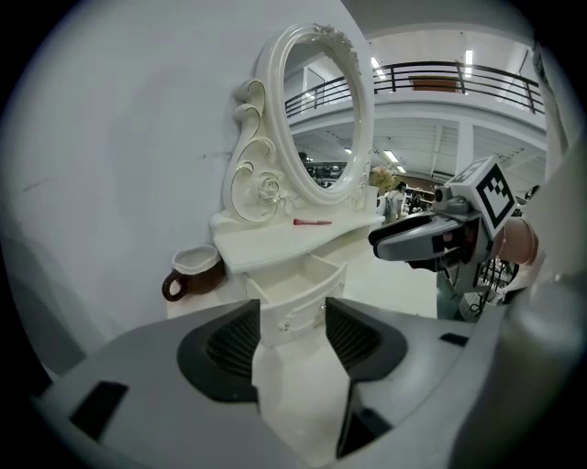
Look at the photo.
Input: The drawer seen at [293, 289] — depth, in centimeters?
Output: 26.5 cm.
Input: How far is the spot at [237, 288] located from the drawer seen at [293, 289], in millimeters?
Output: 109 mm.
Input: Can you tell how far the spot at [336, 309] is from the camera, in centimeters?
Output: 7.6 cm.
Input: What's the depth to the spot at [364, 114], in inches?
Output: 18.5 in.
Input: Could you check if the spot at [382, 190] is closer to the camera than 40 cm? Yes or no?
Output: No.
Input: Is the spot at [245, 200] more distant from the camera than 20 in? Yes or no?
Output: No.
